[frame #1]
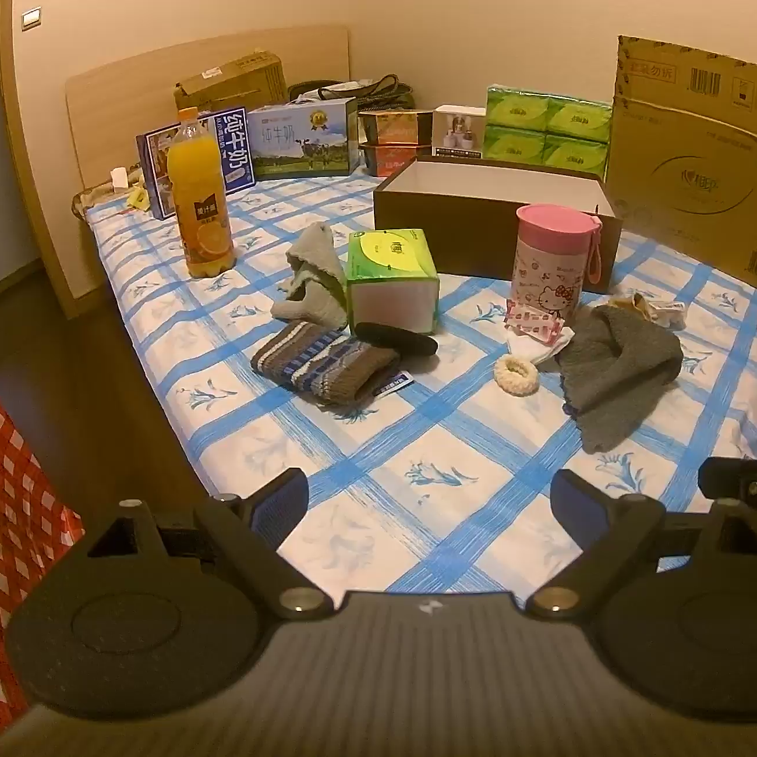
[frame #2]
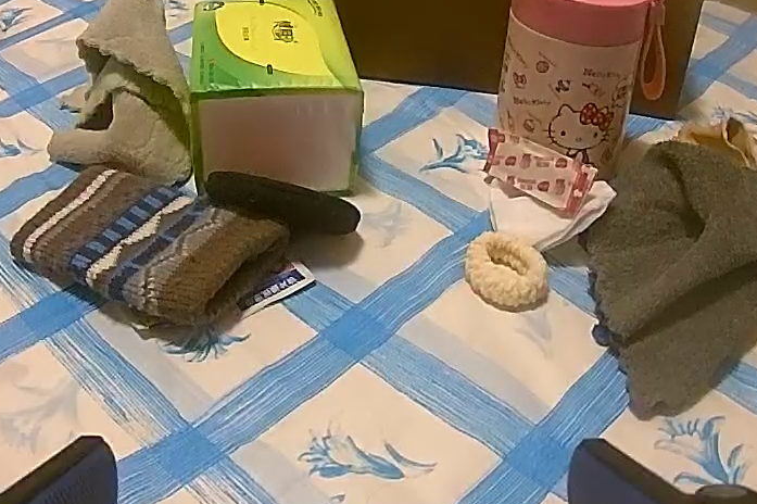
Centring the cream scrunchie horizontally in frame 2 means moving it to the left.
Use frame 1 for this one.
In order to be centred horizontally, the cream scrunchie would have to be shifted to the left.
